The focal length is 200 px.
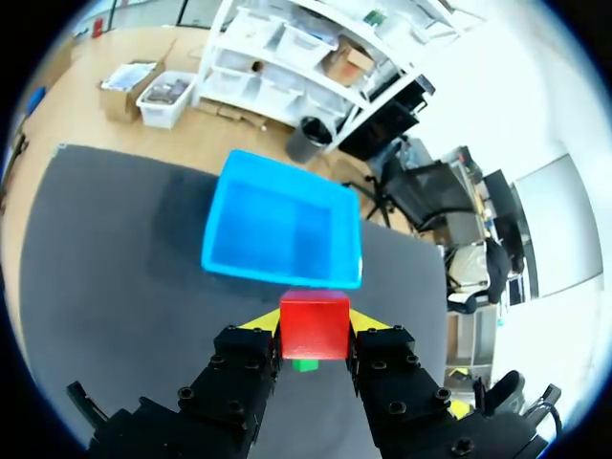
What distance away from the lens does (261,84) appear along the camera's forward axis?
964mm

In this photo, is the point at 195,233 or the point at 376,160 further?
the point at 376,160

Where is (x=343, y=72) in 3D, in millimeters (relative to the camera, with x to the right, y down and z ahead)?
(168, -938, 884)

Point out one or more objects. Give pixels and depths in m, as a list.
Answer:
- blue box [279,234]: 0.328 m
- red cube [315,324]: 0.099 m
- green cube [304,363]: 0.255 m

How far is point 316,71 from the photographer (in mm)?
902

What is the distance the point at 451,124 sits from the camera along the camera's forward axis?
4.897 feet

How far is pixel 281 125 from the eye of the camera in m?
1.410

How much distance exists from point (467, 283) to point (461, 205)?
33.37 inches

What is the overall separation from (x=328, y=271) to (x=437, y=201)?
107.9 centimetres

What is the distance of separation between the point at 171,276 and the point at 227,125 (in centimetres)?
130.7

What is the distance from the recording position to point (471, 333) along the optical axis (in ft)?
6.029

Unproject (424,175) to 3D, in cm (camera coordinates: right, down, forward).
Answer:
(61.0, -32.7, 97.5)

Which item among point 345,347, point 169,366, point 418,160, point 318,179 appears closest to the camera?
point 345,347

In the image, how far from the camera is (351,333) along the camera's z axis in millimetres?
98

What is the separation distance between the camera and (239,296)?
0.869 ft

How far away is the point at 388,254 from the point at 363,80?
125.0cm

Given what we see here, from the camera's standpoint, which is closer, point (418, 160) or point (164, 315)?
point (164, 315)

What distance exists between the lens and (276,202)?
34.1cm
